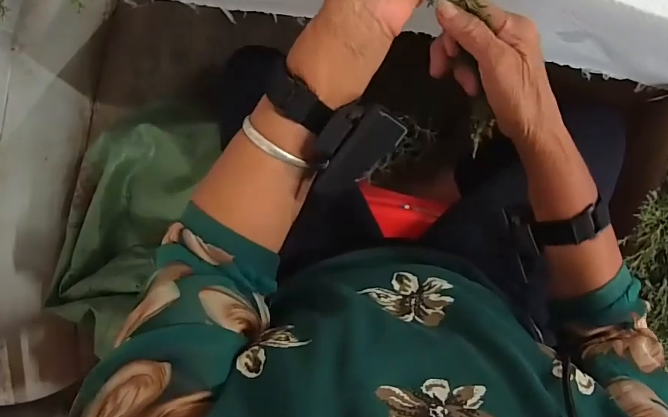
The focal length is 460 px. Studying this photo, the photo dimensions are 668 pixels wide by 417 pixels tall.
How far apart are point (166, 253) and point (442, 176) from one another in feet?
1.781

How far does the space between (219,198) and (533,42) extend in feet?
0.805

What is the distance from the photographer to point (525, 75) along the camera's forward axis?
26.8 centimetres

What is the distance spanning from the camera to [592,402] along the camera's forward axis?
246 millimetres

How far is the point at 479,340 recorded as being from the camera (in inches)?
11.52

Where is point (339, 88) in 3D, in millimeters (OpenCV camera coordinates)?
(3, -81, 304)

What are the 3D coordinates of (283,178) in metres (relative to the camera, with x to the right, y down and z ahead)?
(-0.036, -0.021, 0.325)

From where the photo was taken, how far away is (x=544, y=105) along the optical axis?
0.278m

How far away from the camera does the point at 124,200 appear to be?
0.908 meters

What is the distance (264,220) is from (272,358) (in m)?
0.105

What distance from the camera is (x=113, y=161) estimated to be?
839mm

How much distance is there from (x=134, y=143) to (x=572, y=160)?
78.1cm

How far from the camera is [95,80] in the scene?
3.889 feet

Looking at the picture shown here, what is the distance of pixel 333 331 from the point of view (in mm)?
281

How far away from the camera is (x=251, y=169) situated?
327 millimetres

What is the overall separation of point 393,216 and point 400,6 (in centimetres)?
37.6

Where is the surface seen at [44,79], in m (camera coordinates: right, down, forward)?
(-0.721, -0.288, 0.933)
